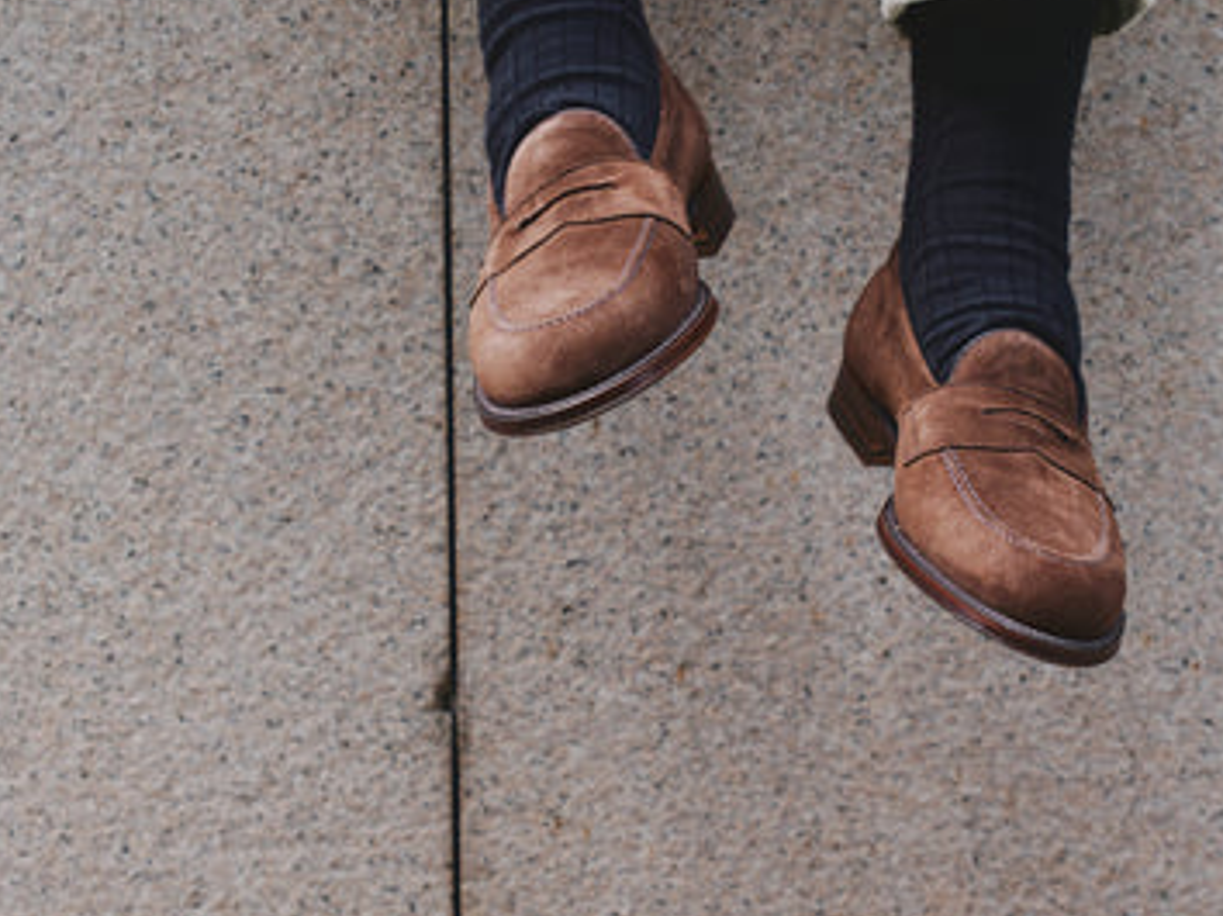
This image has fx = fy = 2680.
Side to side, the width of the brown suede loafer at x=986, y=482 is about 0.11 meters.
